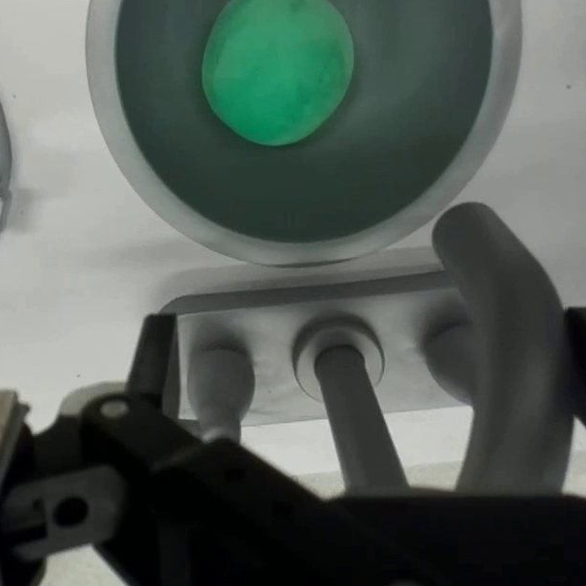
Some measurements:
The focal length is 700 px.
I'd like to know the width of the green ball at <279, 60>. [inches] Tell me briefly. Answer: For the green ball at <279, 60>, the width is 2.6 in.
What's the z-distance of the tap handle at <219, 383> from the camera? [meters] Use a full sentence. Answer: Seen from the camera, the tap handle at <219, 383> lies at a depth of 0.293 m.
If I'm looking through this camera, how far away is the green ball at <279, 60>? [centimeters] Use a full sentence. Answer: Seen from the camera, the green ball at <279, 60> lies at a depth of 29.0 cm.
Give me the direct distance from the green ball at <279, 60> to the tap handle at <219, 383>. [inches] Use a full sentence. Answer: The Euclidean distance from the green ball at <279, 60> to the tap handle at <219, 383> measures 5.4 in.
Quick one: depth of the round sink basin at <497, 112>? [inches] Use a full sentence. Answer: The round sink basin at <497, 112> is at a depth of 10.8 in.
